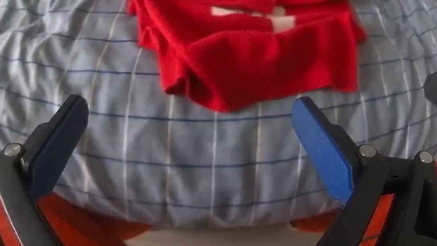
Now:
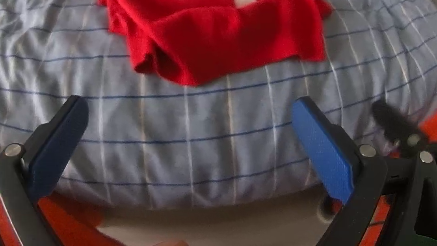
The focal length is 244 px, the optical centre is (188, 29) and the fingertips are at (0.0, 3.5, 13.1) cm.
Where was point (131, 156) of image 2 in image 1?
[154, 177]
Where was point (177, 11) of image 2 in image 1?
[213, 32]
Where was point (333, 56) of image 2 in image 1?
[363, 87]
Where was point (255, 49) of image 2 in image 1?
[289, 78]
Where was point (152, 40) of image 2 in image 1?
[186, 63]
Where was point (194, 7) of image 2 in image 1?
[231, 29]
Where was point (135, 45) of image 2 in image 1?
[166, 65]
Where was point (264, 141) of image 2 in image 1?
[288, 171]
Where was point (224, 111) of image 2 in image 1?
[253, 140]
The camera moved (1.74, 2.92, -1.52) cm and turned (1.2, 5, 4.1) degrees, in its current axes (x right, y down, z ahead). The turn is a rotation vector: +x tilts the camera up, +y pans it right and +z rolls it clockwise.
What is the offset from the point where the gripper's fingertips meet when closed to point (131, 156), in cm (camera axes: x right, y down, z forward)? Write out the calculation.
Match in image 1: (154, 177)
Lens distortion: too large to triangulate
Depth by eye ≈ 23.4 cm
Right of the camera ≈ -6.2 cm
Down from the camera ≈ 13.8 cm
Offset = (right, down, depth) - fingertips = (-6.2, 13.8, 23.4) - (0.0, 3.5, 13.1) = (-6.2, 10.3, 10.3) cm
If I closed now, would that point be between the fingertips? no
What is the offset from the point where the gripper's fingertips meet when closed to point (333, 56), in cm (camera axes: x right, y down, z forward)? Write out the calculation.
Match in image 1: (363, 87)
Lens distortion: too large to triangulate
Depth by eye ≈ 28.7 cm
Right of the camera ≈ 19.6 cm
Down from the camera ≈ 3.7 cm
Offset = (right, down, depth) - fingertips = (19.6, 3.7, 28.7) - (0.0, 3.5, 13.1) = (19.6, 0.2, 15.6) cm
If I closed now, would that point be between the fingertips? no
